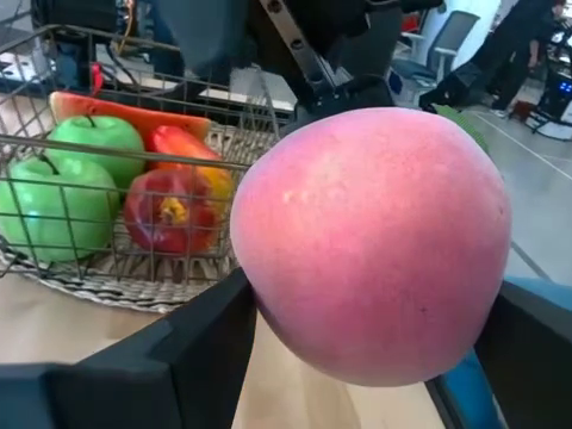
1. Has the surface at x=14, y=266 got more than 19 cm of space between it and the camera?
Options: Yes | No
Yes
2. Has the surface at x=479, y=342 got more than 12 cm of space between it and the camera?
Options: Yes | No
No
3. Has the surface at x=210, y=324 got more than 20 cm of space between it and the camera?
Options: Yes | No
No
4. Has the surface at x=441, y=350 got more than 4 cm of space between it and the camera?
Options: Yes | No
Yes
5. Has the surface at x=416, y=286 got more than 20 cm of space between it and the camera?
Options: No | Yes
No
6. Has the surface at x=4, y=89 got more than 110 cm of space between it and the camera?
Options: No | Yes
No
